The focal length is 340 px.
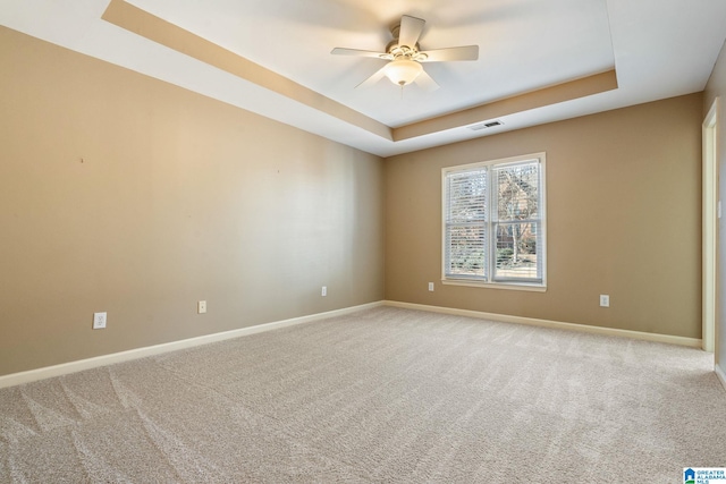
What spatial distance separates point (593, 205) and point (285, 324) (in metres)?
3.86

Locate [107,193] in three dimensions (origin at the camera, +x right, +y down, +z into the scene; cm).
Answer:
(-211, -40, 284)

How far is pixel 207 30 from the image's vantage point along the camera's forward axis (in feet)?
8.85

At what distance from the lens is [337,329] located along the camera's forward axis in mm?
4059

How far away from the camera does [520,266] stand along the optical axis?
448 cm

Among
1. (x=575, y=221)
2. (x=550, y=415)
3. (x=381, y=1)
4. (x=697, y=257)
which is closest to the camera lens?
(x=550, y=415)

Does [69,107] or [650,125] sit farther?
[650,125]

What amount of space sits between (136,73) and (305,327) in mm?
3040

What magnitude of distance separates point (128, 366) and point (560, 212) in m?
4.66

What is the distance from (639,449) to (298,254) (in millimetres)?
3609

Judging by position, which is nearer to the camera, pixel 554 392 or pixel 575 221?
pixel 554 392

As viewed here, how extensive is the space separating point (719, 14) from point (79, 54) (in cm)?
454

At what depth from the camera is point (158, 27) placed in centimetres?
256

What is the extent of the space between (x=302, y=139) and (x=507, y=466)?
158 inches

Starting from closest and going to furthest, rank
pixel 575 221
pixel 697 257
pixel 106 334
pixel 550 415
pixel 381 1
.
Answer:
pixel 550 415 → pixel 381 1 → pixel 106 334 → pixel 697 257 → pixel 575 221

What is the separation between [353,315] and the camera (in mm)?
4875

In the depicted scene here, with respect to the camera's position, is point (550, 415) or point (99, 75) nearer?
point (550, 415)

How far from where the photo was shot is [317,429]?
1.81 metres

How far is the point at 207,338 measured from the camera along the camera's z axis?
347 centimetres

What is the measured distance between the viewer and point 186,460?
153 cm

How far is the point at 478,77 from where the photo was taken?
3.45m

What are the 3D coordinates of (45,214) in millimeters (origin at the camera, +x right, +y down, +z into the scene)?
(-2340, -201, 2539)

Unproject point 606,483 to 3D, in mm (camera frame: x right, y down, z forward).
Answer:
(977, 970, 1381)
